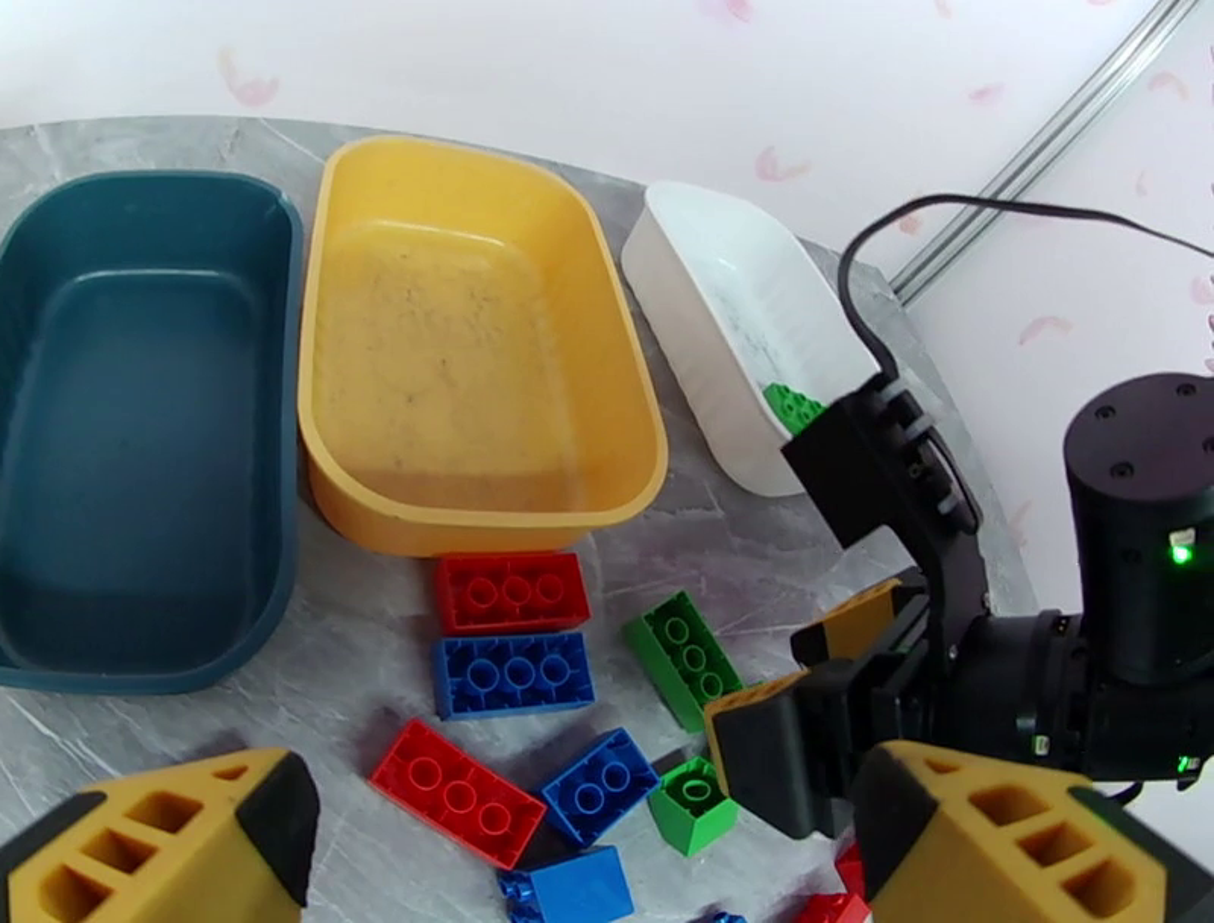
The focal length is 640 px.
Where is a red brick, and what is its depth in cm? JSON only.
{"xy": [512, 589], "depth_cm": 27.7}
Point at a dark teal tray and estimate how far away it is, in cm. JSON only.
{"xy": [137, 410], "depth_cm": 23.9}
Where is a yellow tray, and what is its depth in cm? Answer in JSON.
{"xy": [456, 363], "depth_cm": 33.8}
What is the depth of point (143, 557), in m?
0.21
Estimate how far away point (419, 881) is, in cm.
20.8
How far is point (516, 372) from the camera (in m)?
0.36
